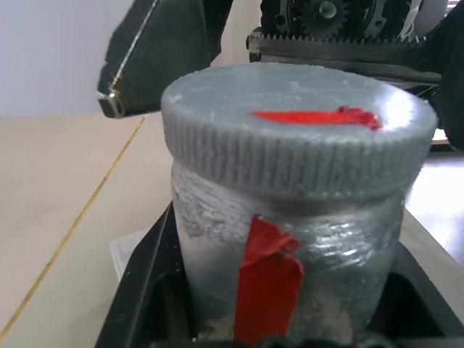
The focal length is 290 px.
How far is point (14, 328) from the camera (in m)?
0.202
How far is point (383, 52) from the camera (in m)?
0.088
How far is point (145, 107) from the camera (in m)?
0.064
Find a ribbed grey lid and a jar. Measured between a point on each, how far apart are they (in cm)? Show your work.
Ribbed grey lid: pixel (243, 151), depth ≈ 5.0 cm
Jar: pixel (349, 225), depth ≈ 5.3 cm
Gap in the image plane ≈ 2.4 cm
Depth gap = 5.3 − 5.0 = 0.3 cm
Total distance = √(gap in the image plane² + depth gap²) = √(2.4² + 0.3²) = 2.4 cm
